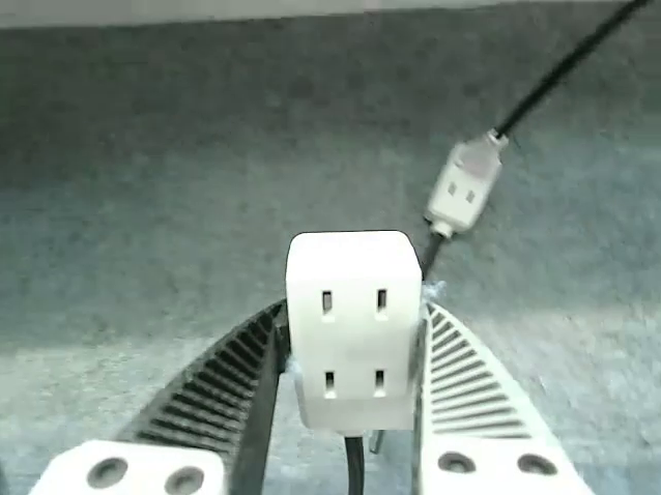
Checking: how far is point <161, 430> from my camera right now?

3.2 inches

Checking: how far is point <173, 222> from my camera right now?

11.7 inches

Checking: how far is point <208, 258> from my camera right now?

11.4 inches

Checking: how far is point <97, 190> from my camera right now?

11.9 inches

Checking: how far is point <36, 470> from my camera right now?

10.3 inches

